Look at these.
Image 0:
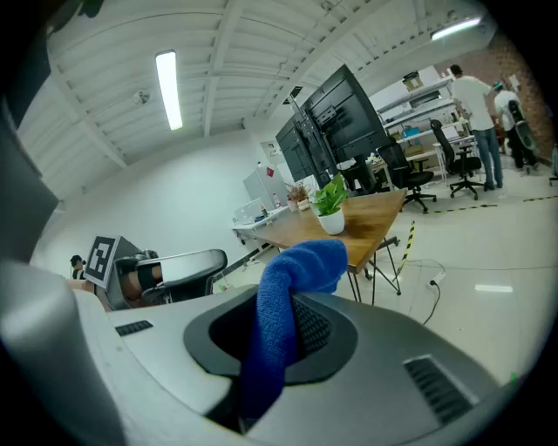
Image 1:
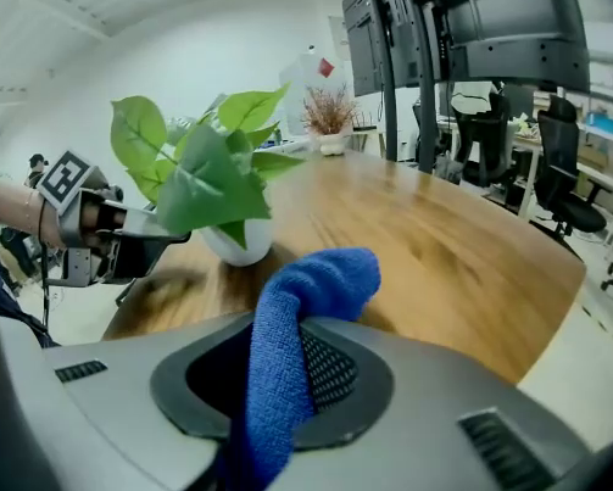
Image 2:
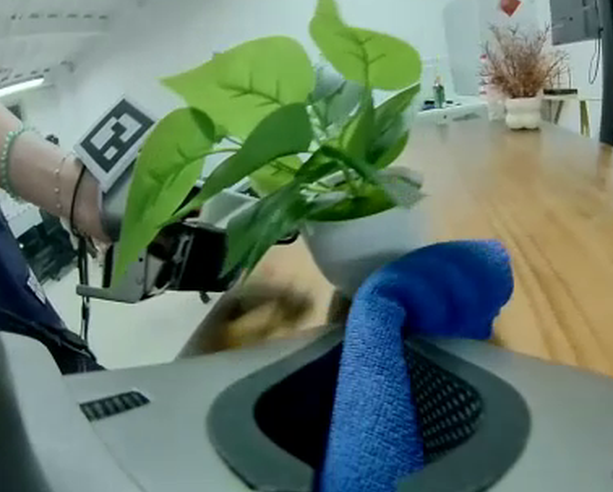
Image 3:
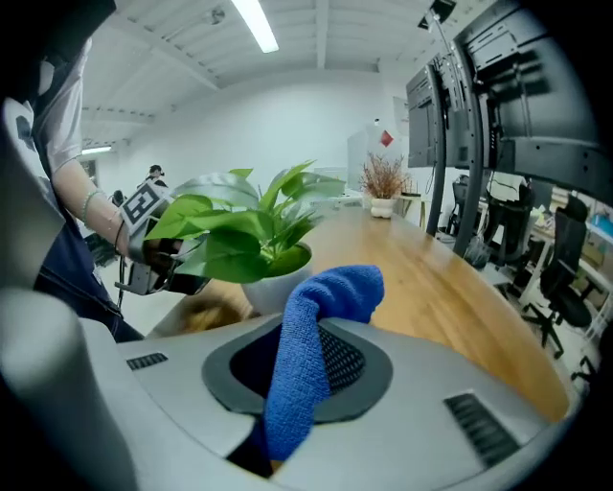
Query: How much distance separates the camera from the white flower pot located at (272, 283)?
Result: 145 mm, roughly.
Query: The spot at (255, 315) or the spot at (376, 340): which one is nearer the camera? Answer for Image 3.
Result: It looks like the spot at (376, 340) is nearer.
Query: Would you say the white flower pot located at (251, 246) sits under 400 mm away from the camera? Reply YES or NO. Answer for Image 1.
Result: YES.
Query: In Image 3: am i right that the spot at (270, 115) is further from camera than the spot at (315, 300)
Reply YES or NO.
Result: YES.
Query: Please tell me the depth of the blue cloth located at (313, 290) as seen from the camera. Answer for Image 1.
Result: I'd say 106 mm.
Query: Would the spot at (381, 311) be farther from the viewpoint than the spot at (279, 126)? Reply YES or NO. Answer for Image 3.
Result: NO.
